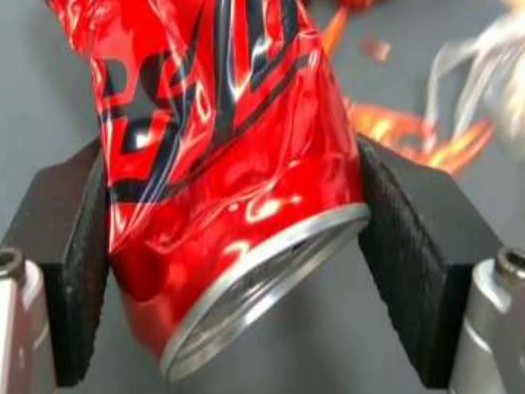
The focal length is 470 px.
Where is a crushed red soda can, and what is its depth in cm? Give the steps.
Pixel: (230, 150)
Endpoints: (93, 87), (308, 18)
Apparent size = sqrt((308 - 93)^2 + (87 - 18)^2) = 226 px
True size: about 5.3 cm
Distance from the camera = focal length * true size / apparent size = 470 * 5.3 / 226 = 11.0 cm
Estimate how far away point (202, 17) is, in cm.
10.8
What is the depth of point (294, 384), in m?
0.145
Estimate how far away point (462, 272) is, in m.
0.083
